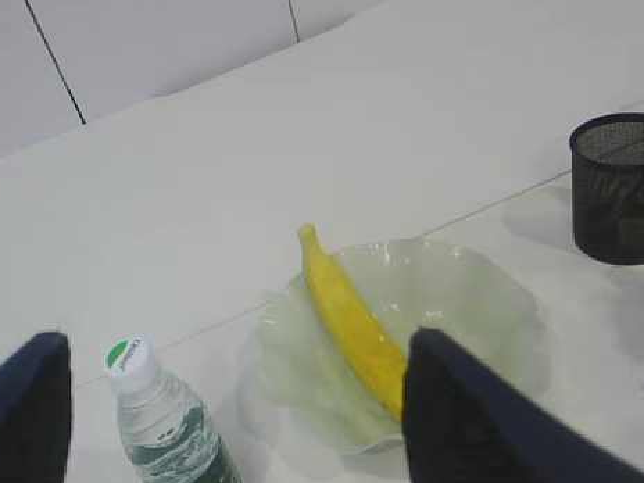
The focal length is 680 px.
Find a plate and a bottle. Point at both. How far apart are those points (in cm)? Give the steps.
Plate: at (486, 306), depth ≈ 54.5 cm
Bottle: at (174, 458), depth ≈ 42.9 cm
Gap in the image plane ≈ 25.2 cm
Depth gap = 54.5 − 42.9 = 11.6 cm
Total distance = √(gap in the image plane² + depth gap²) = √(25.2² + 11.6²) = 27.7 cm
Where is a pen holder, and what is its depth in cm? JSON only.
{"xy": [621, 188], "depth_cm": 54.3}
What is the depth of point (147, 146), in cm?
101.6
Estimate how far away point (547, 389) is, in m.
0.51
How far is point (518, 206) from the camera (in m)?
0.68
